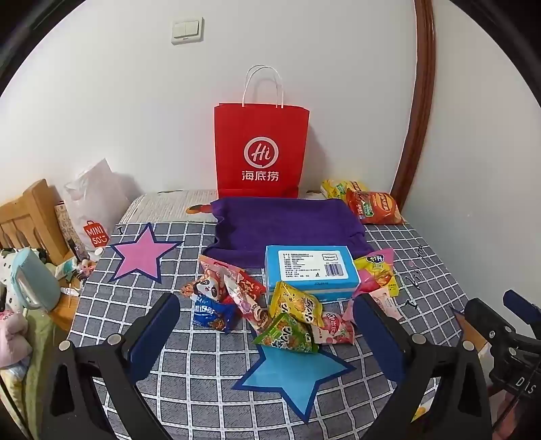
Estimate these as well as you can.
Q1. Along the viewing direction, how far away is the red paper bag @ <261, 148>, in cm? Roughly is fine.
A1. 47 cm

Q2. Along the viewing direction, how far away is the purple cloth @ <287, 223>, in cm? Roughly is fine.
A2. 51 cm

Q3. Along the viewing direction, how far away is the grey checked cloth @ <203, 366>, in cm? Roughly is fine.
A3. 24 cm

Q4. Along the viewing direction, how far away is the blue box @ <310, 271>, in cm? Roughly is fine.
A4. 33 cm

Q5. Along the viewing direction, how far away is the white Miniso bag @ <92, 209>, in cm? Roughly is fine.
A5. 44 cm

